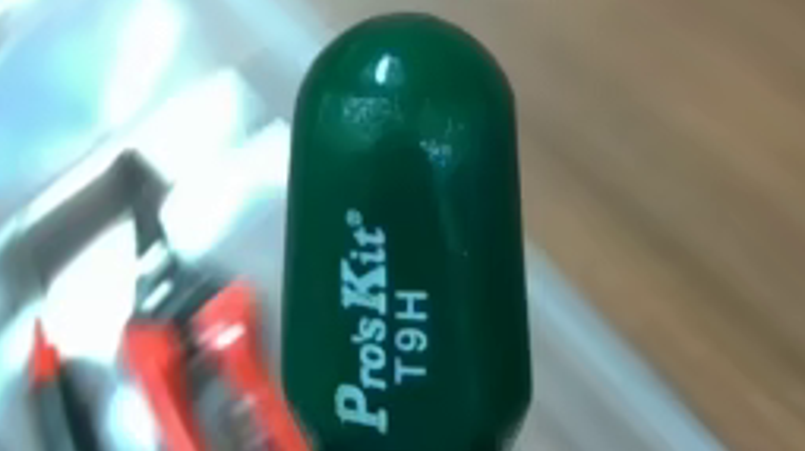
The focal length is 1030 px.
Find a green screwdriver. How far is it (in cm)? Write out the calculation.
Pixel: (402, 304)
Opposite edges: (282, 372), (528, 372)
Apparent size = 528 - 282 = 246 px
Actual size ≈ 1.9 cm
Distance from the camera = focal length * actual size / apparent size = 1030 * 1.9 / 246 = 8.0 cm
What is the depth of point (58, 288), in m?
0.397
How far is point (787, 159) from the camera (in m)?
0.411
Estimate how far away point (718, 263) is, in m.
0.394
